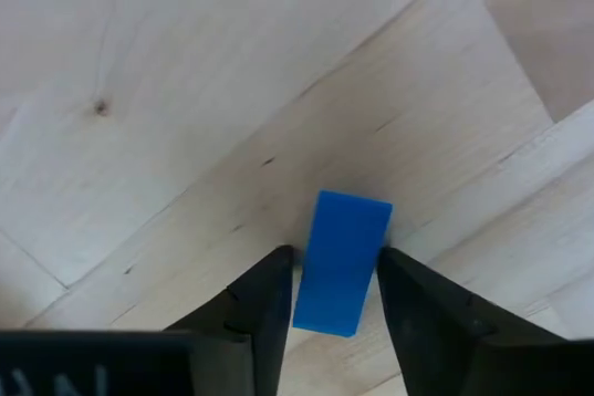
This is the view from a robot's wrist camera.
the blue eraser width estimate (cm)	1.9
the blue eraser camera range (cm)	9.7
